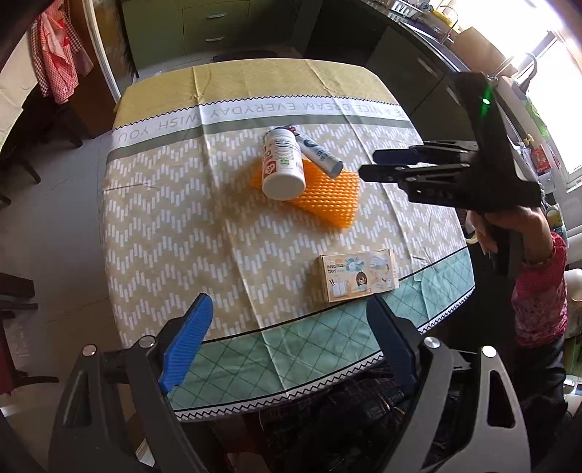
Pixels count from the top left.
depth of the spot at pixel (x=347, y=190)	28.6 cm
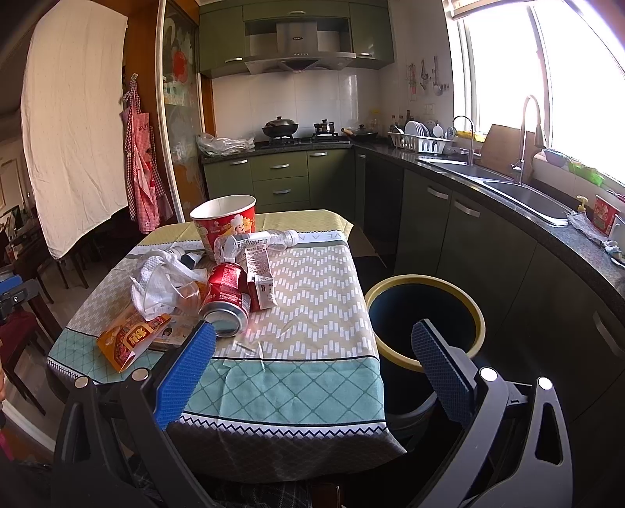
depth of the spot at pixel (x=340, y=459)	19.8 cm
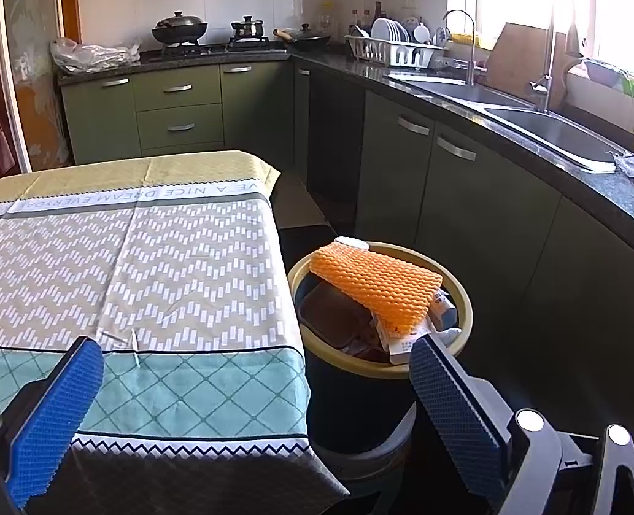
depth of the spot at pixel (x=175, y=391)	26.6 cm
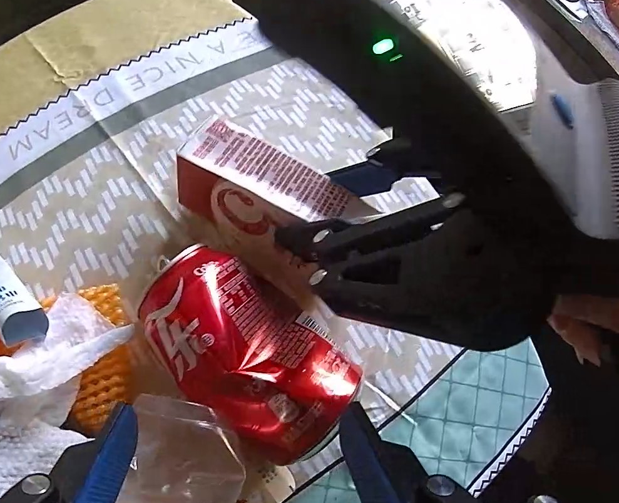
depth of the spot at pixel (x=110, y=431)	9.2 cm
